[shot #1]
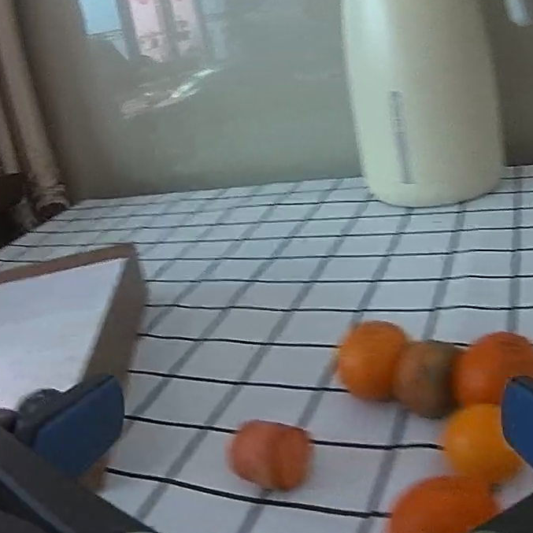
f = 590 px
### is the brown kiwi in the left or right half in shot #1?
right

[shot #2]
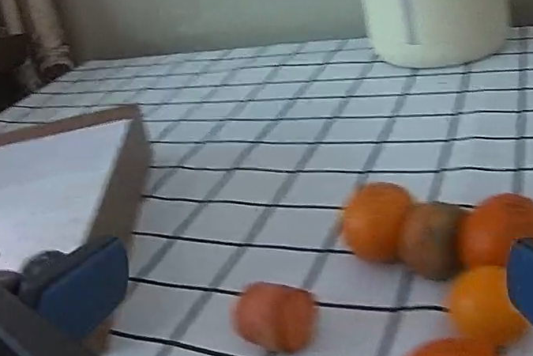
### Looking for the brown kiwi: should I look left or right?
right

